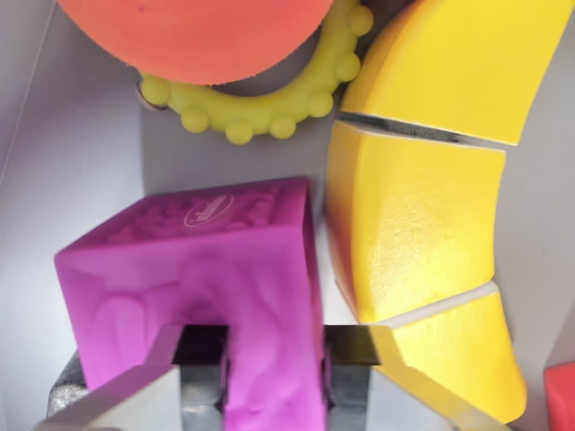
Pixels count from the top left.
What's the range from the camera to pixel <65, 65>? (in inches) Along the camera's viewing axis, pixel <65, 65> is 5.0 inches out.
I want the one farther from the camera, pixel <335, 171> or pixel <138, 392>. Given pixel <335, 171> and pixel <138, 392>, the farther one from the lens is pixel <335, 171>.
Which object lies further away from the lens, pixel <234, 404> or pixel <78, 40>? Depth comparison of pixel <234, 404> and pixel <78, 40>: the farther is pixel <78, 40>.
